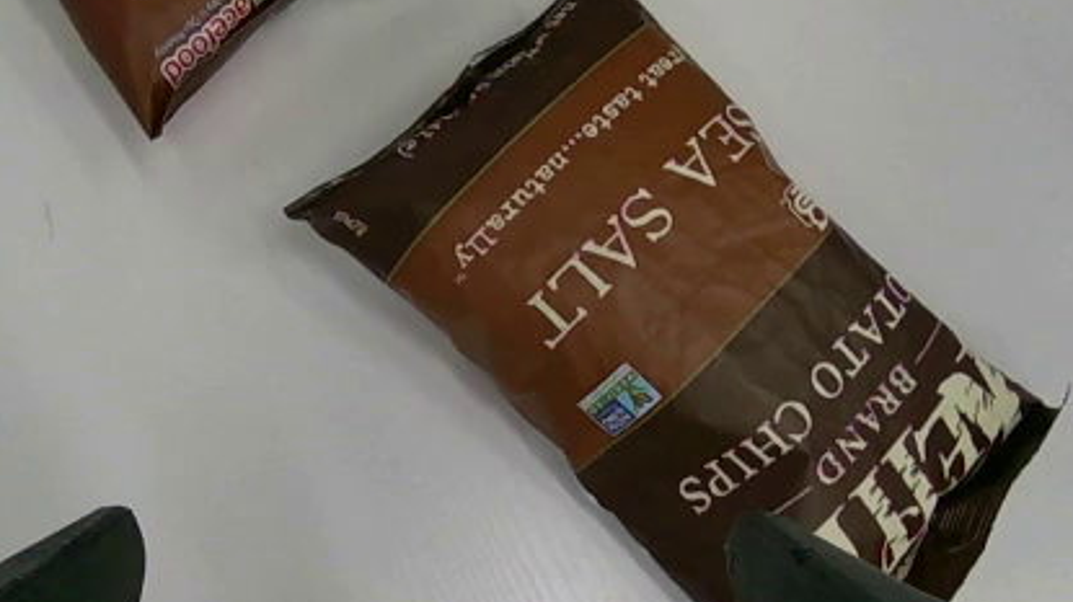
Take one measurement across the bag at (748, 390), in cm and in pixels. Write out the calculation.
Real span ≈ 25.5 cm
Edges: (451, 92), (951, 594)
Apparent span = √((951 - 451)² + (594 - 92)²) = 709 px
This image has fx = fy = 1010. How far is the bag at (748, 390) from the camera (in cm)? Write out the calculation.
Distance from the camera = focal length × real span / apparent span = 1010 × 25.5 / 709 = 36.3 cm
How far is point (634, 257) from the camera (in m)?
0.344
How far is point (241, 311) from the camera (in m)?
0.393
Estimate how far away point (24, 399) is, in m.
0.376
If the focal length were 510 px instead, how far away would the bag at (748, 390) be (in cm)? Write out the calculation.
Distance from the camera = focal length × real span / apparent span = 510 × 25.5 / 709 = 18.3 cm
